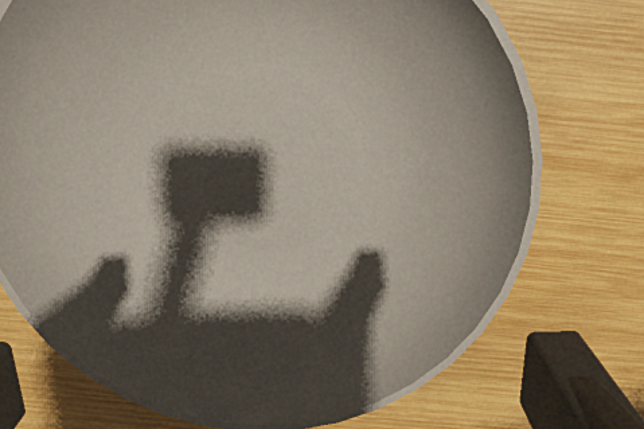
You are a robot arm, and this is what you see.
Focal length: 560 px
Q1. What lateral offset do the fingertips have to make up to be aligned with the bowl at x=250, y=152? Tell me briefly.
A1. Approximately 20 millimeters to the left.

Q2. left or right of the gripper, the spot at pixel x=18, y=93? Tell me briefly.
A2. Pretty sure it's left.

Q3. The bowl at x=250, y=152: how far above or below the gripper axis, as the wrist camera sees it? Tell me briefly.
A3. Jog 3 millimeters up.

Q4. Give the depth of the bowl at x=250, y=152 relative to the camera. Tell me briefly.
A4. Depth: 217 millimeters.

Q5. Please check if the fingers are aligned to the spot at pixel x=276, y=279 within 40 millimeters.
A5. No.

